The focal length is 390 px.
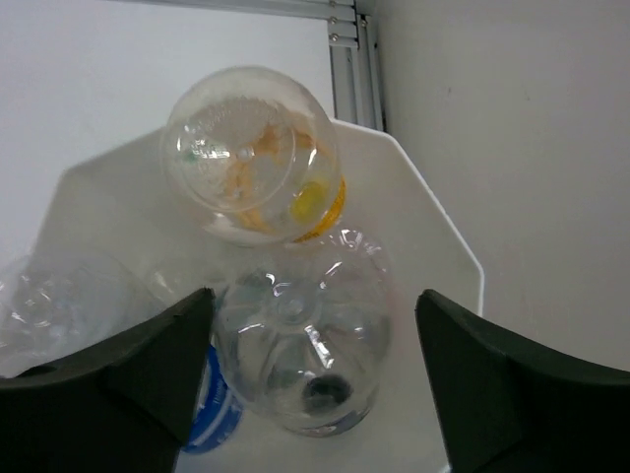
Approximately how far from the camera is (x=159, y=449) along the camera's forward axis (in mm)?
99

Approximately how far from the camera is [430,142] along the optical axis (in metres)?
0.460

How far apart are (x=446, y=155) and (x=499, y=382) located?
37.8cm

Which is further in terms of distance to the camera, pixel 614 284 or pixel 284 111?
pixel 614 284

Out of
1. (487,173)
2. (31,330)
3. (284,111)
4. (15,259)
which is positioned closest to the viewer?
(31,330)

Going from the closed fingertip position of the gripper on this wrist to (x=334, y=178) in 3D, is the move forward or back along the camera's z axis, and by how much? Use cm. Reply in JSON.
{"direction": "forward", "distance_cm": 5.1}

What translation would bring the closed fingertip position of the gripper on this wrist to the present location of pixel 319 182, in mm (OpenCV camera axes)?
(1, -51, 47)

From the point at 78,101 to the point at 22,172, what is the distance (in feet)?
0.348

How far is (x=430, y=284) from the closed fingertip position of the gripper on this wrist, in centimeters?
9.2

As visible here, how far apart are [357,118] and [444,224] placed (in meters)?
0.375

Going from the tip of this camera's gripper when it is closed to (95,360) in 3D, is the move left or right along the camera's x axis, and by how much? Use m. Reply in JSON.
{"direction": "left", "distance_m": 0.046}

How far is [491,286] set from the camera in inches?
13.71

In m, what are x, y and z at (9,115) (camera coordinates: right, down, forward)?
(-0.363, -0.146, 0.445)

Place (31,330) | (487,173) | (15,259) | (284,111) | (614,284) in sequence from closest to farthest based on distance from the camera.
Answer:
(31,330) < (284,111) < (614,284) < (487,173) < (15,259)

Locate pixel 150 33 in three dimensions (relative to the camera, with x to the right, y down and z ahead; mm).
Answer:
(-226, -272, 503)

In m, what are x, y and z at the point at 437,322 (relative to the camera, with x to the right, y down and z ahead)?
(0.037, 0.026, 0.124)

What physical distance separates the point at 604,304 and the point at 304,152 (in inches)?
8.07

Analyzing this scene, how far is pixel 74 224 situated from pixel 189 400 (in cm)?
10.5

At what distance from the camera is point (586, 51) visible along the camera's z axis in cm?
24.4

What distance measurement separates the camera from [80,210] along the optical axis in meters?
0.176

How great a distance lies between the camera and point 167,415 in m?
0.105

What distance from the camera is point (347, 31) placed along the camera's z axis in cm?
57.7

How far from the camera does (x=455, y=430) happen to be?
0.109 meters

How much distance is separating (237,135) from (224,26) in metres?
0.417

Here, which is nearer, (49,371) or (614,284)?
(49,371)

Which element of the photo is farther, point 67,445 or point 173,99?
point 173,99

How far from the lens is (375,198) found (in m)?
0.226
